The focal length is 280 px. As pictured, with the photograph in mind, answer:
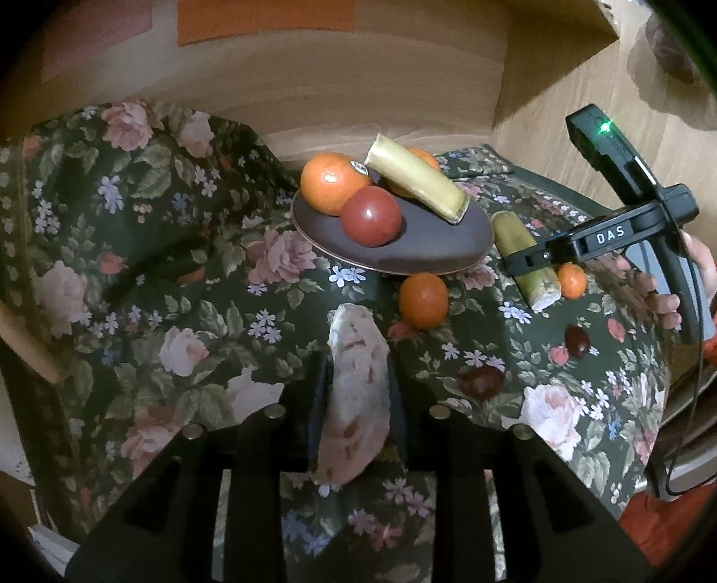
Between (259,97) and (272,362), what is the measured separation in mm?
285

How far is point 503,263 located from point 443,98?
0.308m

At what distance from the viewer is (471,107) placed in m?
0.383

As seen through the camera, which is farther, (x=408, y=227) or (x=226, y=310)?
(x=408, y=227)

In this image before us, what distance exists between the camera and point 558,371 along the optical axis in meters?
0.152

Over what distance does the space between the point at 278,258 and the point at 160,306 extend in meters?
0.105

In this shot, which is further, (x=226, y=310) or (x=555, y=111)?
(x=555, y=111)

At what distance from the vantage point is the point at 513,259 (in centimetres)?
20.1

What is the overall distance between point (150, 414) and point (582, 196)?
0.584m

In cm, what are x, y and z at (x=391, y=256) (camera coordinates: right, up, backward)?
(2.7, 2.7, -22.0)

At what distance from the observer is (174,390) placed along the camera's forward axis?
13.1 centimetres

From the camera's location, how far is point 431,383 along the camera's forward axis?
151mm

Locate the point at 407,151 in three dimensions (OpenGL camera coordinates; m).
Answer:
(0.046, 0.127, -0.228)

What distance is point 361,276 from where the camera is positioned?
212 mm

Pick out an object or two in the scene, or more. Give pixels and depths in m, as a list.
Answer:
- pale fruit wedge [356,394]: 0.109 m

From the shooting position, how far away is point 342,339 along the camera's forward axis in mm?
125

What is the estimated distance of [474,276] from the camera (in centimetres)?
22.1

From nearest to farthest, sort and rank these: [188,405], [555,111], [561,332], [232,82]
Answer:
[188,405], [561,332], [232,82], [555,111]
